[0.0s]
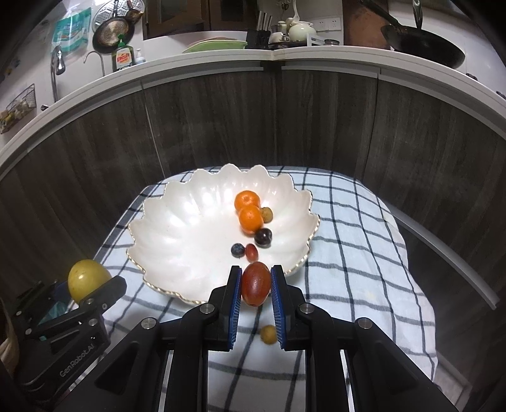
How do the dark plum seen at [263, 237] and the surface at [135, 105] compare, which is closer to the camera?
The dark plum seen at [263, 237].
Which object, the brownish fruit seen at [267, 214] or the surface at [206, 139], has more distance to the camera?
The surface at [206, 139].
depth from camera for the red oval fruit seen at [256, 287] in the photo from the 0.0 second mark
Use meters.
Around 0.118m.
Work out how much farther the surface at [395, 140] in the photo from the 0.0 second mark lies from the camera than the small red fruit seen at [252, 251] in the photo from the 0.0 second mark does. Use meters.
Around 0.071m.
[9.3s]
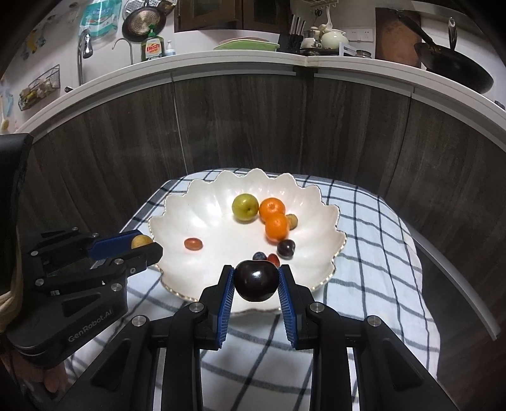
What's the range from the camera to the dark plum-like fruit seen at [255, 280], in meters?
Around 0.105m.
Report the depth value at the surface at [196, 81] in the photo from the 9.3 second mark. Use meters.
Around 0.415m.
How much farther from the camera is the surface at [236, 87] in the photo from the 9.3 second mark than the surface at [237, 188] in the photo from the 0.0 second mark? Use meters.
0.096m.
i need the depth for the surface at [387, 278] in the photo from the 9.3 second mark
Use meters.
Around 0.244m.
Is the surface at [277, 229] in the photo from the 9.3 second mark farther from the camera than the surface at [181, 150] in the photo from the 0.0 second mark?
Nope.
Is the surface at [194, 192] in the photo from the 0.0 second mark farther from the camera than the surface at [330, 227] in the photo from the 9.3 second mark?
Yep.
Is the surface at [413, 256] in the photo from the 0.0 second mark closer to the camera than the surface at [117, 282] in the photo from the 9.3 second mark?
Nope.
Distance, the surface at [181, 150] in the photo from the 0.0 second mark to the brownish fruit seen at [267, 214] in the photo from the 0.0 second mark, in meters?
Around 0.385m.
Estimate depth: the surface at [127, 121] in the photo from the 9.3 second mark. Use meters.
Around 0.386m.
